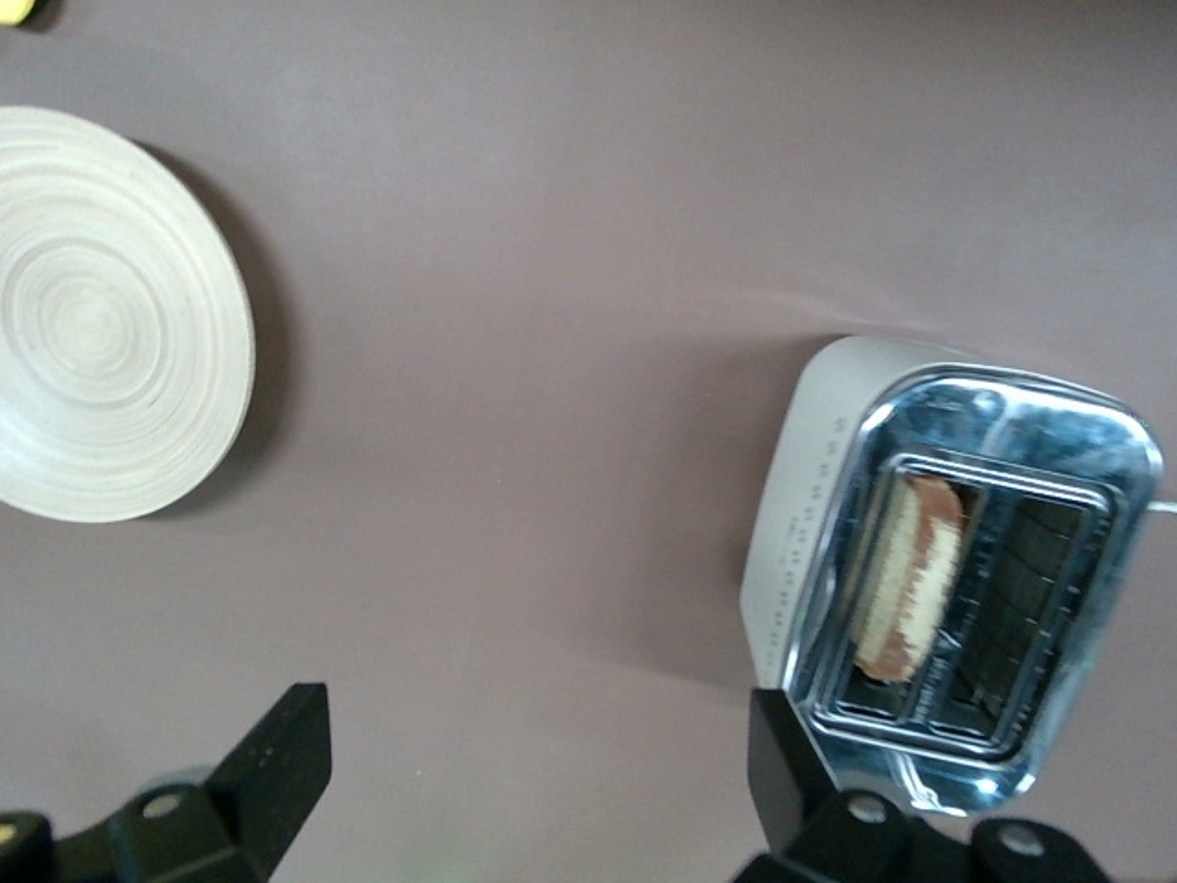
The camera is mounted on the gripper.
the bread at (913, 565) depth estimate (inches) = 13
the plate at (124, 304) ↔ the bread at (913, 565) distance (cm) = 58
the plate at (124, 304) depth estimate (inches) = 21
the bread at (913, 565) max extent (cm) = 10
